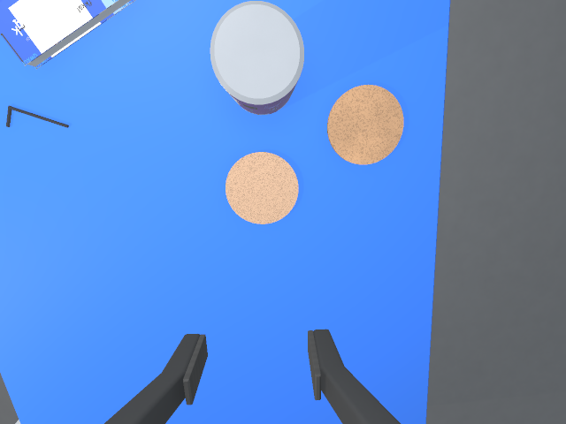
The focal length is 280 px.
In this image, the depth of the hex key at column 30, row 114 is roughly 32.2 centimeters.
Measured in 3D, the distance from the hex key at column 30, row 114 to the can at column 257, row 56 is 28.5 centimeters.
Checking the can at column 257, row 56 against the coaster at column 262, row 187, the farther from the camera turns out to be the coaster.
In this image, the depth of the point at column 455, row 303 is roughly 114.2 centimeters.
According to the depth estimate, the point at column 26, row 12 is 28.7 centimeters from the camera.
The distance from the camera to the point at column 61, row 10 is 28.7 centimeters.
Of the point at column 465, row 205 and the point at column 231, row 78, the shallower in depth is the point at column 231, row 78.
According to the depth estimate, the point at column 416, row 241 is 38.3 centimeters from the camera.
